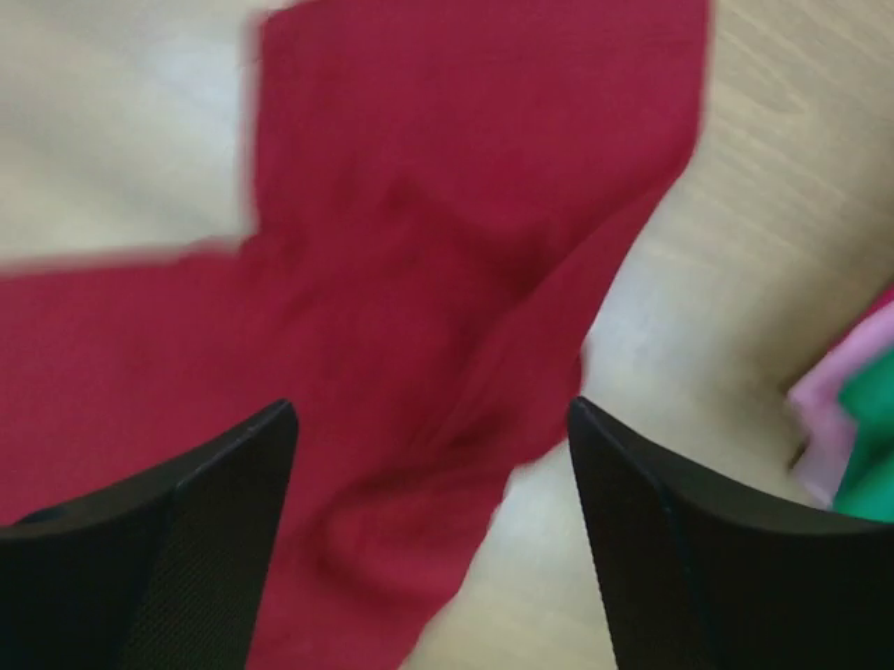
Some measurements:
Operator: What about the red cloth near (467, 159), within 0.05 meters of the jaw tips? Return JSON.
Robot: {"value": false}
